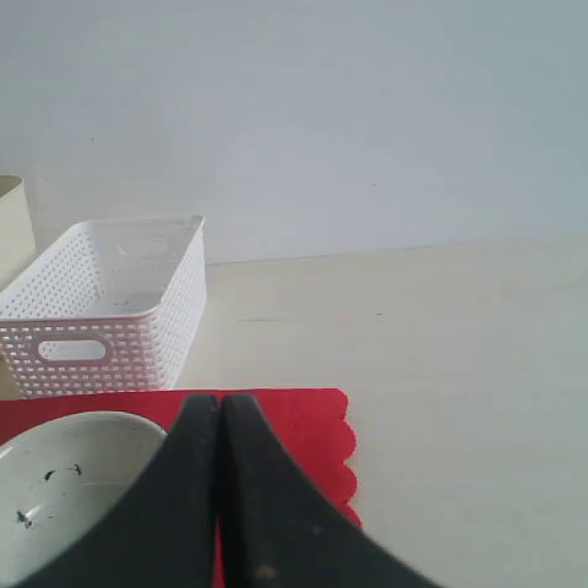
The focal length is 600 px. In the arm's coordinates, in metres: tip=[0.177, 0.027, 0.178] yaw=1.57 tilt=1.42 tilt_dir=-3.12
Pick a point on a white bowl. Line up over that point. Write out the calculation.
White bowl: pixel (44, 486)
Where the gripper would land: below the image
Offset right in the image ≈ -0.141 m
Offset up in the image ≈ 0.189 m
Image right, in the arm's axes = (cos(yaw), sin(yaw)) = (cos(1.57), sin(1.57)) = (0.001, 1.000)
Image up, in the arm's axes = (-sin(yaw), cos(yaw)) = (-1.000, 0.001)
Move = offset right × image right + offset up × image up = -0.141 × (0.001, 1.000) + 0.189 × (-1.000, 0.001) = (-0.189, -0.141) m
Goal = tip + move = (0.177, 0.027) + (-0.189, -0.141) = (-0.012, -0.114) m
Length of the move = √((-0.189)² + (-0.141)²) = 0.236 m
Lined up before moving (within 0.02 m)? 0.236 ≥ 0.02, so no
